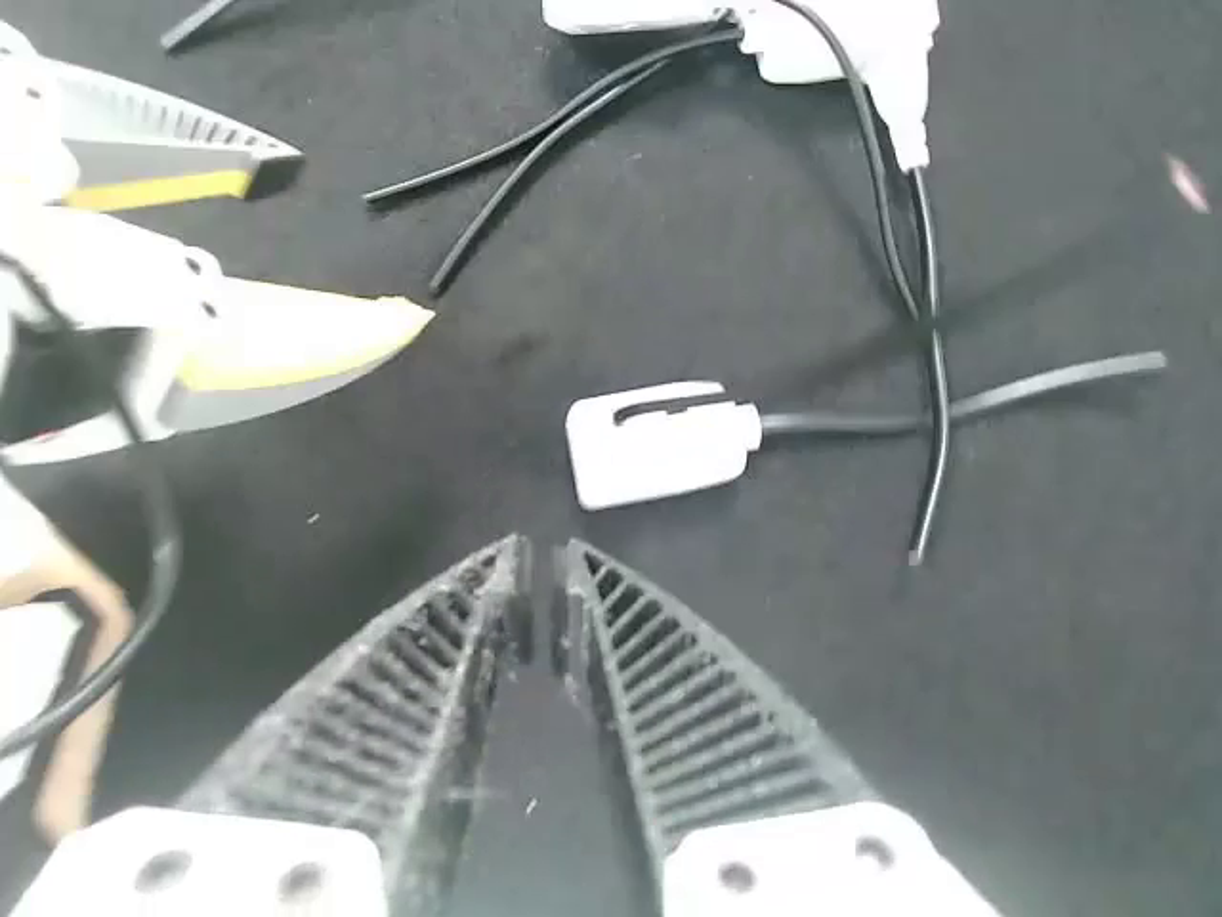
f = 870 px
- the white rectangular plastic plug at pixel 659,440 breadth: 34mm.
